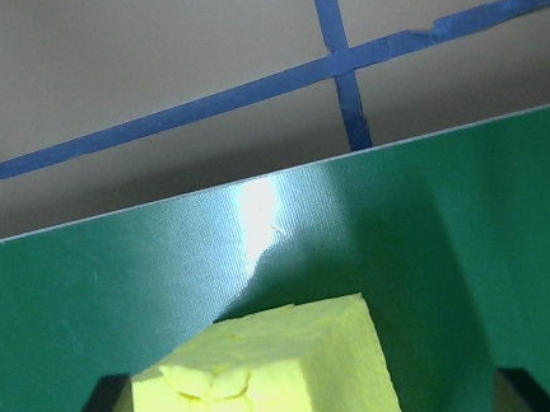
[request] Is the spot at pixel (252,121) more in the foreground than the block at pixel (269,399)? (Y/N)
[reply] N
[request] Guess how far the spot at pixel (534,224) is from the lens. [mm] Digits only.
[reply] 175
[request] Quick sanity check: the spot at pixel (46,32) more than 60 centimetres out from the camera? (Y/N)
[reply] N
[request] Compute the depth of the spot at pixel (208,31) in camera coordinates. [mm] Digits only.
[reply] 282
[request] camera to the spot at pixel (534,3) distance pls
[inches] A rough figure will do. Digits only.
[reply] 9
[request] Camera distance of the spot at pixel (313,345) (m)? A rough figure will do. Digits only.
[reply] 0.15
